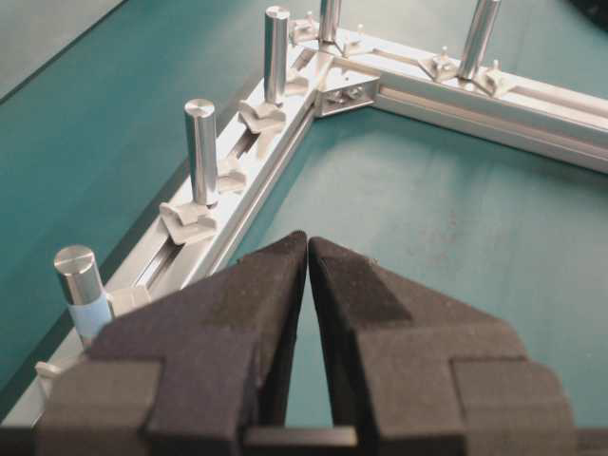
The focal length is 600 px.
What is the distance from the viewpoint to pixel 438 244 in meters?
0.298

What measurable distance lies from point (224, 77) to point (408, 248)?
6.58 inches

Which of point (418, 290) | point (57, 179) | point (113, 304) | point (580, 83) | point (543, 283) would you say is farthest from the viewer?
point (580, 83)

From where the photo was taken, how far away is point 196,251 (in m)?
0.247

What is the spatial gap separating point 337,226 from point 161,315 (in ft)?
0.714

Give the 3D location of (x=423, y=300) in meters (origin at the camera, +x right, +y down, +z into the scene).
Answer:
(0.021, 0.012, 0.096)

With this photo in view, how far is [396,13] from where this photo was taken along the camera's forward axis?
0.448 meters

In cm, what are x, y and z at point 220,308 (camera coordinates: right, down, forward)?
(-1.1, 1.3, 9.2)

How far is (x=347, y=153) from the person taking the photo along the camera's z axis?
0.339 m

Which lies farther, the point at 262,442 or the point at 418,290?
the point at 418,290

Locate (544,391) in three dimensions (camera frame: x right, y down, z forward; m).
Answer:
(0.029, 0.020, 0.070)

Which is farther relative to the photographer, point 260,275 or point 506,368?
point 260,275

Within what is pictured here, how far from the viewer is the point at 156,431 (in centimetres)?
6.6

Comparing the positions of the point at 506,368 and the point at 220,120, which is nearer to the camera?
the point at 506,368

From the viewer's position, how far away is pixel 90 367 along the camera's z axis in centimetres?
7.5

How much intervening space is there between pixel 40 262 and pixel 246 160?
0.105 metres

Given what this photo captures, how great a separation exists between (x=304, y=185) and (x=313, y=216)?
22mm

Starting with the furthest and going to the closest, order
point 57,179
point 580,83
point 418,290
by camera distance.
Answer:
point 580,83 → point 57,179 → point 418,290

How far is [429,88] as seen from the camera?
1.149 feet

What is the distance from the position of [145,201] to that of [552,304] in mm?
201

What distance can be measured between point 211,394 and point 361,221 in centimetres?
24.0

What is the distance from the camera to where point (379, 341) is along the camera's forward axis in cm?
8.0

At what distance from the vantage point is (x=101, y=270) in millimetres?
273
